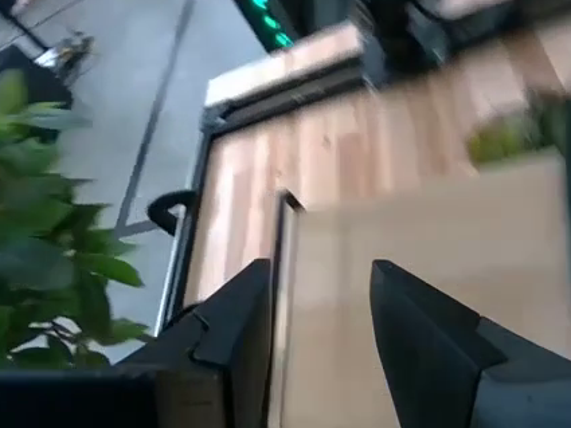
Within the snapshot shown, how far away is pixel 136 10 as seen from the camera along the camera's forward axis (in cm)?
430.6

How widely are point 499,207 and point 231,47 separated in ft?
9.504

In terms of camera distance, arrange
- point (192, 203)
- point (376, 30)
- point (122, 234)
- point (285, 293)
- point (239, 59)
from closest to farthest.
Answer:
1. point (285, 293)
2. point (376, 30)
3. point (192, 203)
4. point (122, 234)
5. point (239, 59)

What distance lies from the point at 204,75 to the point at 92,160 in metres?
1.018

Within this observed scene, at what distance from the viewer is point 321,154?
2.193 feet

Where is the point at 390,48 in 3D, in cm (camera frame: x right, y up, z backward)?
(15.9, 25.1, -65.2)

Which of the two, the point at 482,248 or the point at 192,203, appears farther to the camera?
the point at 192,203

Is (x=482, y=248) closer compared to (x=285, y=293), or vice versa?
(x=482, y=248)

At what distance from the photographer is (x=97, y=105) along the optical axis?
3568 millimetres

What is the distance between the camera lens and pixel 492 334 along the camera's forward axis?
2.68 inches

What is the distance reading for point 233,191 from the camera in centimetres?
72.5

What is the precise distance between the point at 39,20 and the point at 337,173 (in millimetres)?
5564

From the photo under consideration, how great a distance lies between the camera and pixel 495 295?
1.004 feet

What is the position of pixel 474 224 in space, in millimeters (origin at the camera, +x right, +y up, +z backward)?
(148, -8, -339)

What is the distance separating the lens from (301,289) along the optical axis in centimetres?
38.0

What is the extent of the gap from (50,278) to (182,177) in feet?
7.545

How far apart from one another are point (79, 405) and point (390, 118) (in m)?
0.647

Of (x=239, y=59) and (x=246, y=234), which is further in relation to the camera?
(x=239, y=59)

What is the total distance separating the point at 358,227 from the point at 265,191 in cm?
32.1

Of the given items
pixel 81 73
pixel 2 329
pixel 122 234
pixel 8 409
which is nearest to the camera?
pixel 8 409

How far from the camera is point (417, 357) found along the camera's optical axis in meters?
0.078

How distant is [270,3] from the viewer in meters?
1.929

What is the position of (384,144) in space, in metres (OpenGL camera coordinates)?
(0.142, 0.100, -0.617)
